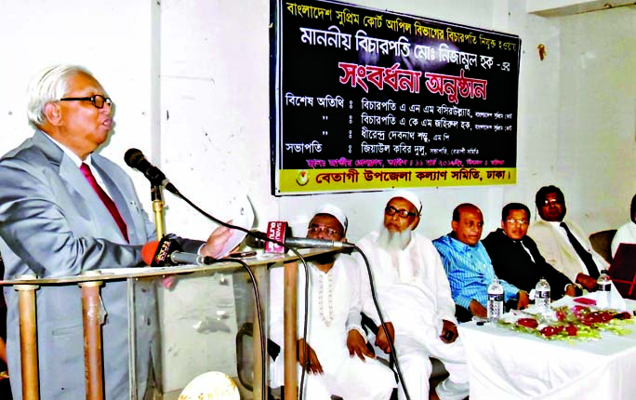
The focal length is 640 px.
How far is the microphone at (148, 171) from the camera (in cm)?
205.7
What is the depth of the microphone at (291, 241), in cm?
200.6
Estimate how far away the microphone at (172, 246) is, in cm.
184.9
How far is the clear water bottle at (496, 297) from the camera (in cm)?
332.0
